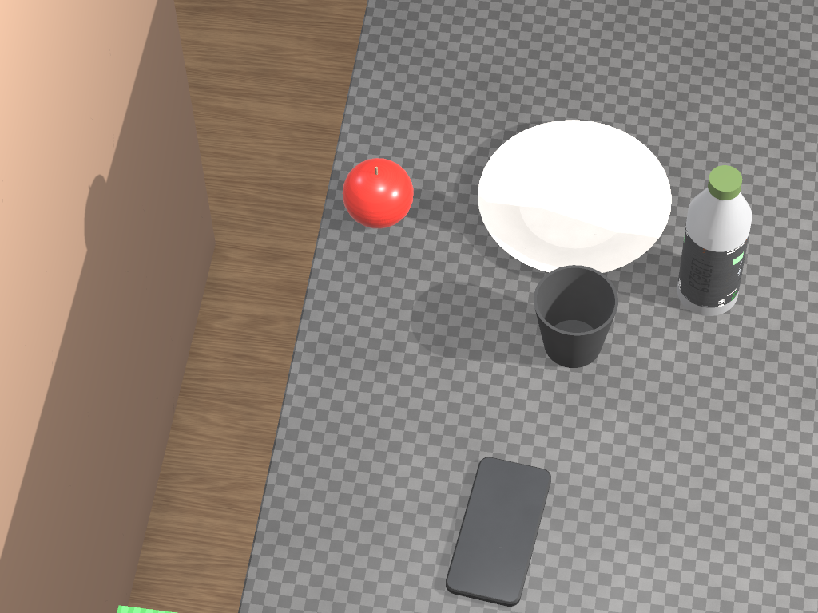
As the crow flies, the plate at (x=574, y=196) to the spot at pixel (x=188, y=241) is 0.84 m.
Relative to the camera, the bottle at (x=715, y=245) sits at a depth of 2.01 m.
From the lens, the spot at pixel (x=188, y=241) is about 2.89 m away.
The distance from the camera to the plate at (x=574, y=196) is 2.19 m.
